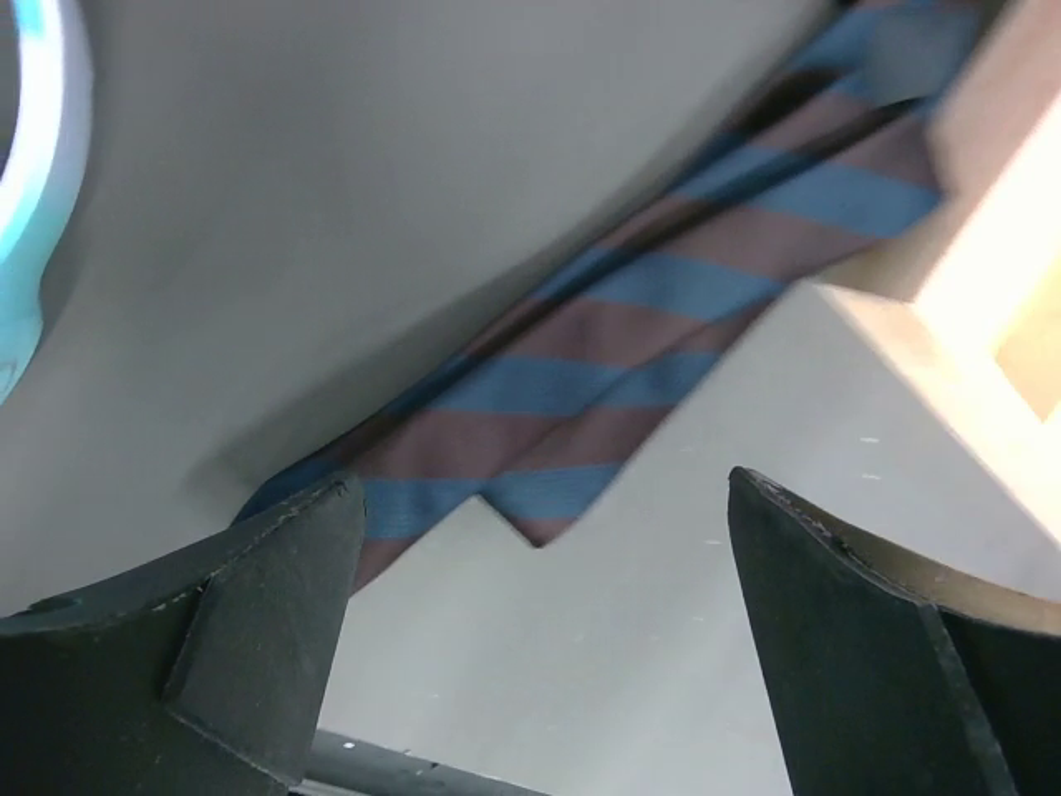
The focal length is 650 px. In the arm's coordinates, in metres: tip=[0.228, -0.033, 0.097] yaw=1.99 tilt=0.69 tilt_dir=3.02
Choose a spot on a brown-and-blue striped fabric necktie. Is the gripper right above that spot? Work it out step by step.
Brown-and-blue striped fabric necktie: at (532, 418)
Where the gripper would land: (470, 410)
Offset right in the picture: about 0.021 m
Offset up in the picture: about -0.005 m
Picture right, in the arm's axes = (cos(yaw), sin(yaw)) = (cos(1.99), sin(1.99)) = (-0.407, 0.913)
Picture up, in the arm's axes = (-sin(yaw), cos(yaw)) = (-0.913, -0.407)
Move = offset right * picture right + offset up * picture up = 0.021 * (-0.407, 0.913) + (-0.005) * (-0.913, -0.407) = (-0.004, 0.021) m
Target = tip + move = (0.228, -0.033) + (-0.004, 0.021) = (0.224, -0.012) m
Length of the move = sqrt((-0.004)^2 + 0.021^2) = 0.021 m
Lined up (within 0.02 m)? 0.021 >= 0.02, so no
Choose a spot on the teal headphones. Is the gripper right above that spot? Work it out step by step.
Teal headphones: at (42, 174)
Where the gripper would land: (470, 410)
Offset right in the picture: about -0.095 m
Offset up in the picture: about 0.069 m
Picture right, in the arm's axes = (cos(yaw), sin(yaw)) = (cos(1.99), sin(1.99)) = (-0.407, 0.913)
Picture up, in the arm's axes = (-sin(yaw), cos(yaw)) = (-0.913, -0.407)
Move = offset right * picture right + offset up * picture up = -0.095 * (-0.407, 0.913) + 0.069 * (-0.913, -0.407) = (-0.024, -0.115) m
Target = tip + move = (0.228, -0.033) + (-0.024, -0.115) = (0.204, -0.148) m
Length of the move = sqrt((-0.024)^2 + (-0.115)^2) = 0.117 m
Lined up (within 0.02 m)? 0.117 >= 0.02, so no
